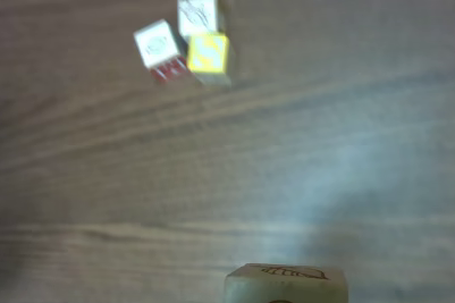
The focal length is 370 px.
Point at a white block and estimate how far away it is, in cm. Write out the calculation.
Location: (193, 26)
Endpoints: (178, 19), (222, 19)
Span in pixels = 222 - 178 = 44 px
Real span ≈ 3.5 cm
Distance from the camera = focal length × real span / span in pixels = 370 × 3.5 / 44 = 29.4 cm
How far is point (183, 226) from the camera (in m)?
0.319
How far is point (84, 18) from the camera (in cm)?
33.8
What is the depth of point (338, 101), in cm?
30.4
